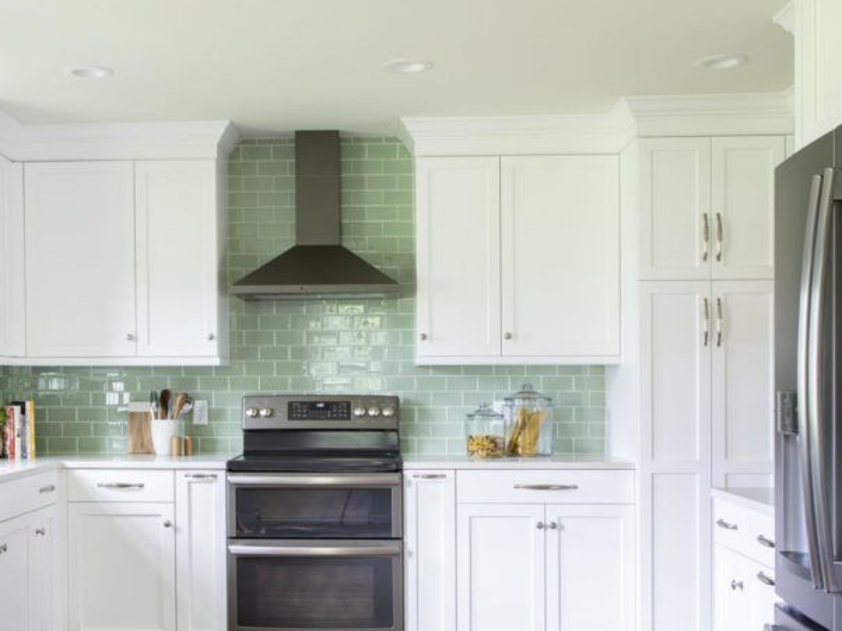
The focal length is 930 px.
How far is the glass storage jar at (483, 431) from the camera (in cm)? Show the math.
Edge pixels: (485, 403), (485, 459)
True size ≈ 26.9 cm
Size in the image = 459 - 403 = 56 px
Depth = focal length × true size / size in the image = 930 × 26.9 / 56 = 446.7 cm
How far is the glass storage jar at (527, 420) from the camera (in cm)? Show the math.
Edge pixels: (527, 383), (527, 457)
True size ≈ 35.4 cm
Size in the image = 457 - 383 = 74 px
Depth = focal length × true size / size in the image = 930 × 35.4 / 74 = 444.9 cm
